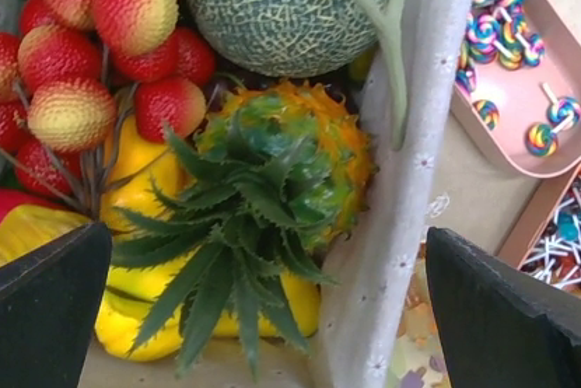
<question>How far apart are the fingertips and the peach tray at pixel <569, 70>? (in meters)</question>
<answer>0.374 m.</answer>
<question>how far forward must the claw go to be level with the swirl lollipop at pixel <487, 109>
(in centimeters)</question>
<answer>22.7 cm.</answer>
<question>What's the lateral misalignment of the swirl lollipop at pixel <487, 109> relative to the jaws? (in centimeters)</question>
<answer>Right 16.1 cm.</answer>
